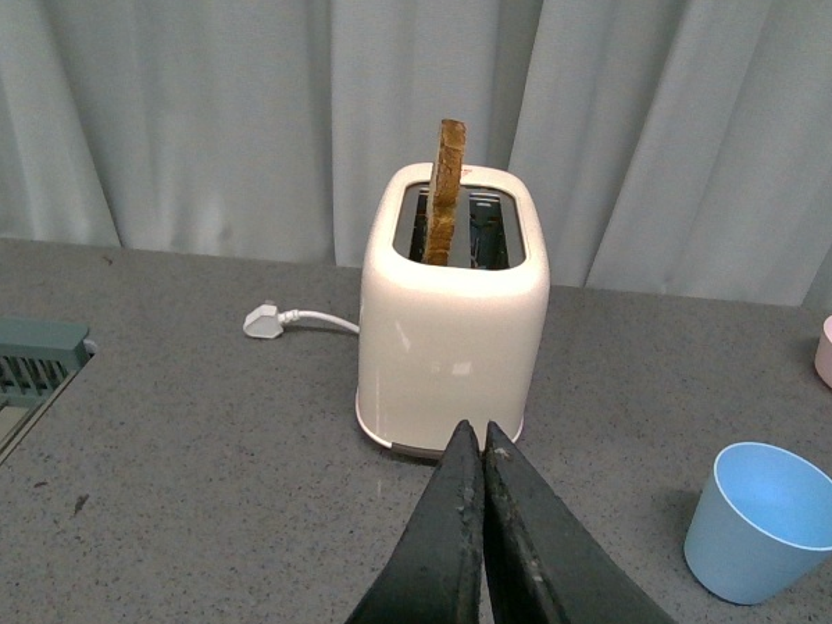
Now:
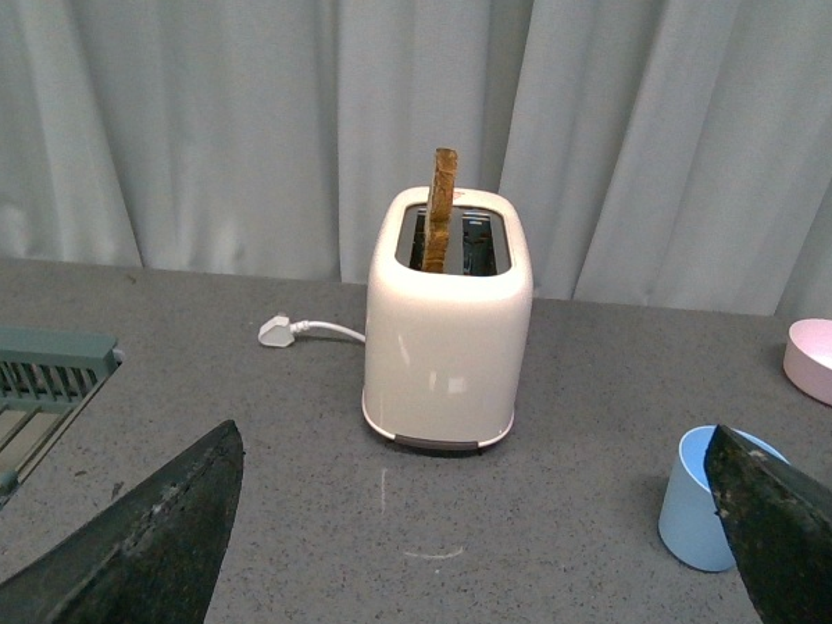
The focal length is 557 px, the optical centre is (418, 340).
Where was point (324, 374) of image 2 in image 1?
[315, 370]
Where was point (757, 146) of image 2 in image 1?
[796, 121]
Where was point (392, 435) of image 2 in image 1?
[388, 443]
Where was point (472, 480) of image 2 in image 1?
hidden
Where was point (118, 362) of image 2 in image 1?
[90, 353]
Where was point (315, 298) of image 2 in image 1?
[307, 283]
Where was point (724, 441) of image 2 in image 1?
on the gripper
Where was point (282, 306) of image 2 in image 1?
[271, 292]
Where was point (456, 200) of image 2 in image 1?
[463, 179]
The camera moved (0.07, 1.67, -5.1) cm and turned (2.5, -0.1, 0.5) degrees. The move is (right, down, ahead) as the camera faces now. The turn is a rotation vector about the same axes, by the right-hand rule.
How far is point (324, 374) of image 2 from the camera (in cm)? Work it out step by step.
Same point in image 1: (315, 370)
Lens distortion: small
Without the rotation = (315, 370) rotated by (-2.5, 0.1, -0.5) degrees = (316, 395)
Disparity in y = 395 - 374 = 21 px
Pixels from centre = 395 - 340 = 55 px
Depth = (focal length * move down - pixels from centre * move ahead) / disparity = (557 * 1.67 - 55 * (-5.1)) / 21 = (930.19 - (-280.5)) / 21 = 1210.69 / 21 = 57.7 cm
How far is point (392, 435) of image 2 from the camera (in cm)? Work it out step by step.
Same point in image 1: (388, 443)
Lens distortion: small
Without the rotation = (388, 443) rotated by (-2.5, 0.1, -0.5) degrees = (390, 469)
Disparity in y = 469 - 435 = 34 px
Pixels from centre = 469 - 340 = 129 px
Depth = (focal length * move down - pixels from centre * move ahead) / disparity = (557 * 1.67 - 129 * (-5.1)) / 34 = (930.19 - (-657.9)) / 34 = 1588.09 / 34 = 46.7 cm
